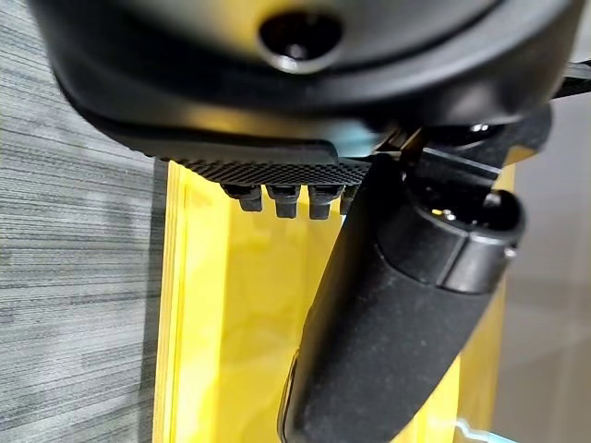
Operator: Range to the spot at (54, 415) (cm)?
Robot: 49.5 centimetres
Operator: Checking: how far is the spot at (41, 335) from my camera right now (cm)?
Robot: 47.9 centimetres
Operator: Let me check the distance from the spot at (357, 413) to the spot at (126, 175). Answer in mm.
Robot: 625 millimetres
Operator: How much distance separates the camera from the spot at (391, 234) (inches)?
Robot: 2.7 inches
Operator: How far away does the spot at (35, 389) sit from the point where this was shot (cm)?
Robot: 47.5 centimetres
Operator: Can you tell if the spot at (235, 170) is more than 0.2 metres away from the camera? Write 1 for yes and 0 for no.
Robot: 0
